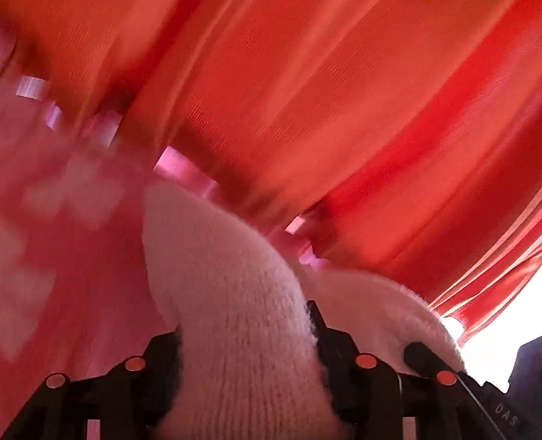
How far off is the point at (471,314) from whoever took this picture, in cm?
68.8 centimetres.
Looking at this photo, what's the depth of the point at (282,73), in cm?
28.5 centimetres.
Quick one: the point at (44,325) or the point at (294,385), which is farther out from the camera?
The point at (44,325).
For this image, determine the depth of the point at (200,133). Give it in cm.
32.4 centimetres.
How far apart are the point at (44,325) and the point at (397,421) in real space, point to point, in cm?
20.7 centimetres.
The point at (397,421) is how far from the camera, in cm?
5.2 centimetres.
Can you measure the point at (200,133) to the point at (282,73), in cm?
12.2 centimetres.
